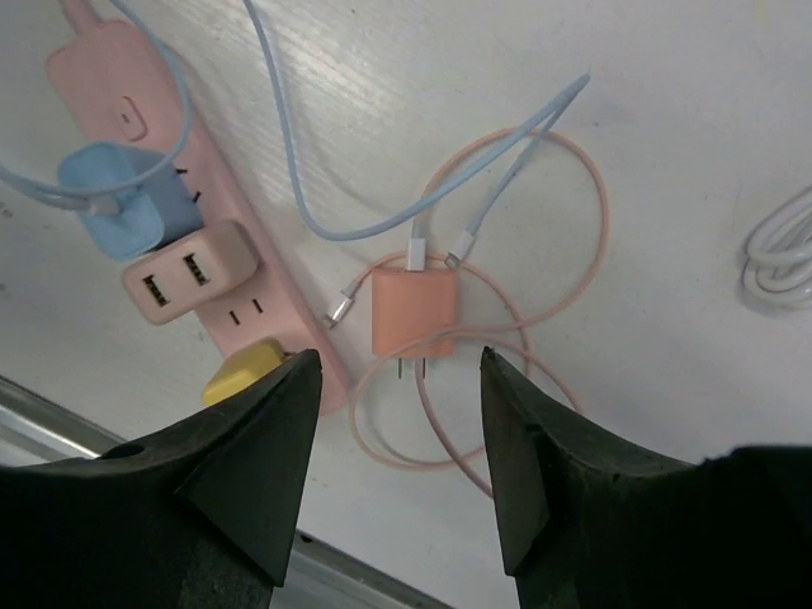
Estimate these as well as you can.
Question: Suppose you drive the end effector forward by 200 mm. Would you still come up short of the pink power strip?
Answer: No.

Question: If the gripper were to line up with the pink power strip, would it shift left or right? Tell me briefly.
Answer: With respect to the fingers, the pink power strip is located on the left.

